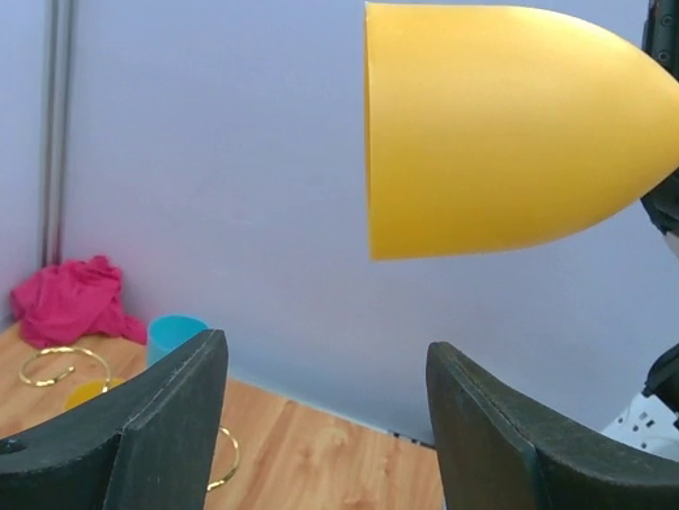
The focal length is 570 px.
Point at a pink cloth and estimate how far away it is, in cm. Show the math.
Pixel: (68, 307)
Edges: (12, 303), (120, 299)
Size in the image = sqrt((120 - 12)^2 + (303 - 299)^2) = 108 px
True size: about 16.2 cm
Distance from the camera = focal length * true size / size in the image = 570 * 16.2 / 108 = 85.5 cm
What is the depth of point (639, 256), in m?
0.763
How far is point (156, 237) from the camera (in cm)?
91.2
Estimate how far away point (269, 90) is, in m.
0.774
